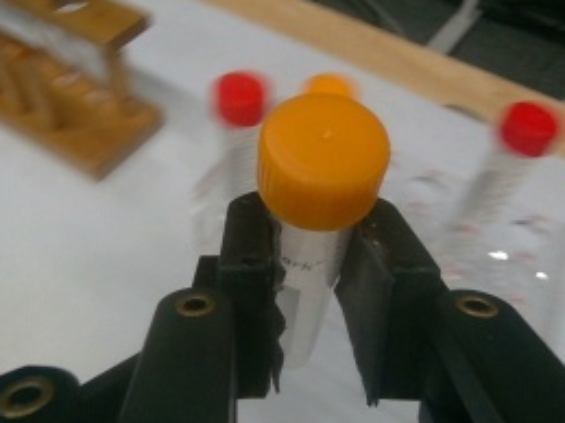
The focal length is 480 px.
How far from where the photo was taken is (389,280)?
7.4 cm

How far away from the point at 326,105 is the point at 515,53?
171.9 cm

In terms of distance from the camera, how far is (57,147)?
0.291 meters

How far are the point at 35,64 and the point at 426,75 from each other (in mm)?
319

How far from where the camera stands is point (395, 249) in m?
0.080

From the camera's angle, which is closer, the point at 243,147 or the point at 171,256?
the point at 243,147

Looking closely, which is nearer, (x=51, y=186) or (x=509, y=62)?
(x=51, y=186)

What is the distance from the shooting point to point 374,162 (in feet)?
0.209

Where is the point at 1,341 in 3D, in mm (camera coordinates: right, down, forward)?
(-141, 65, 231)

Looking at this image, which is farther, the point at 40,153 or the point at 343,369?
the point at 40,153

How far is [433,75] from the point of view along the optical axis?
0.430 m

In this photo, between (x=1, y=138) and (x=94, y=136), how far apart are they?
0.234ft

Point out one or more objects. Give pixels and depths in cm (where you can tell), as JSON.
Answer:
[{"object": "orange cap", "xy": [321, 173], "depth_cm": 6.2}, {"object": "clear plastic rack", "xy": [513, 245]}]

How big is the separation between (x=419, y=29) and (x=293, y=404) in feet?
5.207

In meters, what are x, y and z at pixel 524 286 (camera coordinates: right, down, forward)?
(0.141, 0.044, 0.283)

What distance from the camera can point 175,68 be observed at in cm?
37.3

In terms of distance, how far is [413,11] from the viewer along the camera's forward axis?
164.2 cm

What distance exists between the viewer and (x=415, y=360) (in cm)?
7.9
